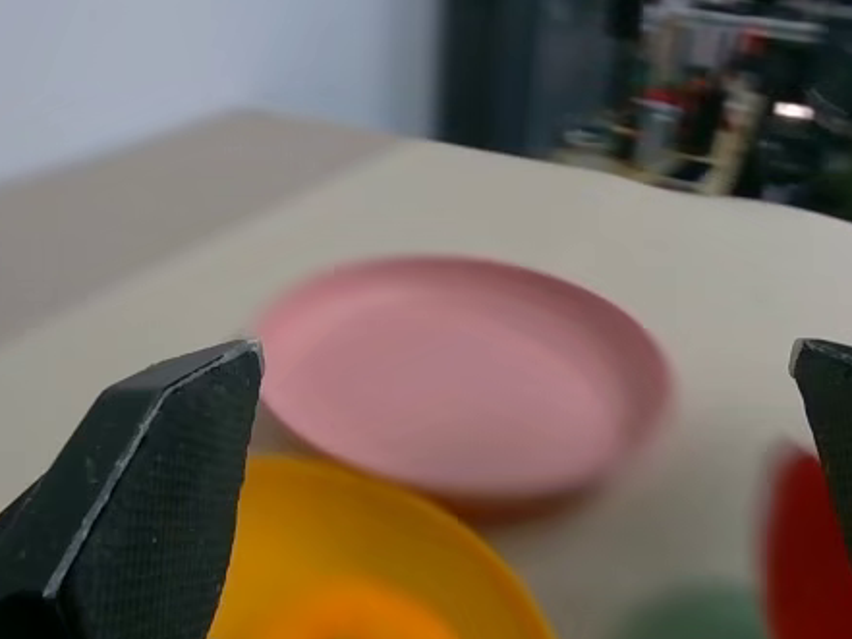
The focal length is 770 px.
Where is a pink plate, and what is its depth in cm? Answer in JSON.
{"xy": [541, 417], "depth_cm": 34.0}
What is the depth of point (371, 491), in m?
0.27
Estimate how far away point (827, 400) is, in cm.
9.2
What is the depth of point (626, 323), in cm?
39.0
